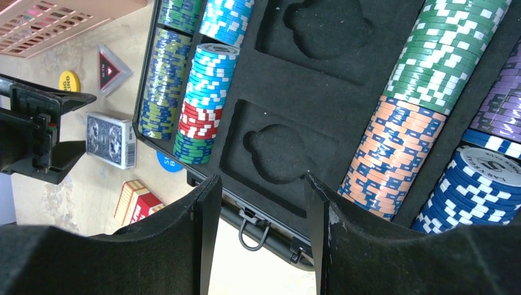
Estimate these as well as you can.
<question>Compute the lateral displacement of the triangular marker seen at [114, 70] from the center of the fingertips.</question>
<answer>0.202 m to the left</answer>
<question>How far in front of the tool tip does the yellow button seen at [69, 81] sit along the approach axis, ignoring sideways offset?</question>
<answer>0.264 m</answer>
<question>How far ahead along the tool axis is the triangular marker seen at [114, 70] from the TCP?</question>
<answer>0.226 m</answer>
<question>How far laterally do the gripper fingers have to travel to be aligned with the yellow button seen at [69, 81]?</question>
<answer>0.306 m to the left</answer>
